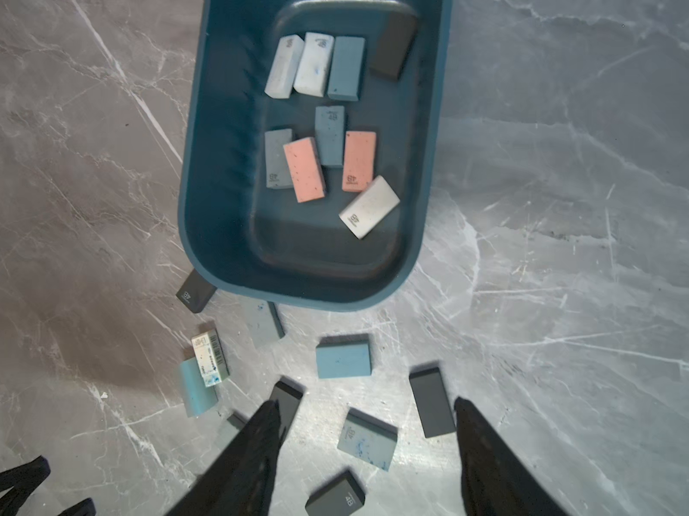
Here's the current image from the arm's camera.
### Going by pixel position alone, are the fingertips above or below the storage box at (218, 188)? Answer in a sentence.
The fingertips appear below the storage box at (218, 188) in the shot.

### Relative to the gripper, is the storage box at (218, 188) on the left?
yes

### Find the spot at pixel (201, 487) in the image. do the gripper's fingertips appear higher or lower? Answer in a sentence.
In the image, the gripper's fingertips appear higher than the spot at pixel (201, 487).

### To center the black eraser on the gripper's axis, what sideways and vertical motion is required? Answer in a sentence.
It needs 1.8 cm to the right and 12.1 cm up.

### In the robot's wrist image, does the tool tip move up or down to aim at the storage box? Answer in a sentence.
Head up to aim at the storage box.

